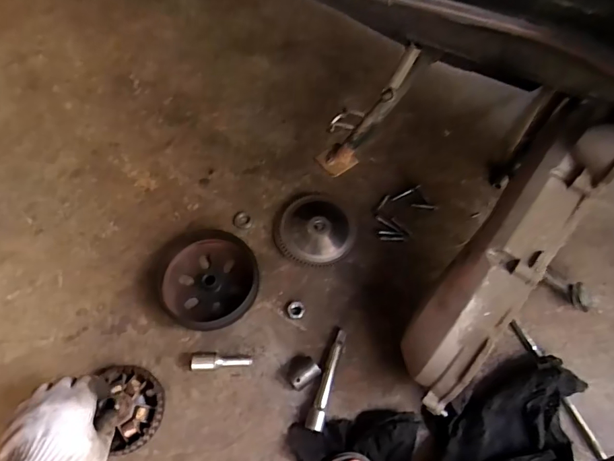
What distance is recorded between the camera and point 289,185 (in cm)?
71.8

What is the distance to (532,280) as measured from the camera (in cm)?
42.0

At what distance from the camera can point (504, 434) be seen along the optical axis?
538 mm

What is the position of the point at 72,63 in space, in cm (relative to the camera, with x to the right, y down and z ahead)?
(-44.2, -31.5, 85.2)

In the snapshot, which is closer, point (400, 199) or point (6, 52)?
point (400, 199)

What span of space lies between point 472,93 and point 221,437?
683mm

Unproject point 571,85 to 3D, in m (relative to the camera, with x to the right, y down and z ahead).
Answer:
(0.236, -0.129, 0.402)

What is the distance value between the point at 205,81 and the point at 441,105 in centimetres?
42.8

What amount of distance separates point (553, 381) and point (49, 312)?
0.67 metres

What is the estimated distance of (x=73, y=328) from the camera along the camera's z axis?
2.037ft

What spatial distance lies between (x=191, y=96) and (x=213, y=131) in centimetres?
9.3

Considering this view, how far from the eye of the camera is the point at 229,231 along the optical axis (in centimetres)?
68.5

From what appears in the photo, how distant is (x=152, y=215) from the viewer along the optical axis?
0.69m

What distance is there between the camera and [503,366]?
1.890 ft

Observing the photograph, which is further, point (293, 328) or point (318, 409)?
point (293, 328)

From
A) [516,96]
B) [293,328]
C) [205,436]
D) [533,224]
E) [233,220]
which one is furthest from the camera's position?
[516,96]

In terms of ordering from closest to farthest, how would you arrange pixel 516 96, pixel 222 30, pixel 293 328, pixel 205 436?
pixel 205 436, pixel 293 328, pixel 516 96, pixel 222 30

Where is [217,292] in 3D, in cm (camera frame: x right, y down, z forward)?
(-12.7, 8.7, 64.0)

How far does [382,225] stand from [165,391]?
0.38 m

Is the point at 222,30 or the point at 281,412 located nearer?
the point at 281,412

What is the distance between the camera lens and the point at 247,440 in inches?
21.78

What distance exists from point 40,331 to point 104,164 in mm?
281

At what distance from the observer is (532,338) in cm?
61.1
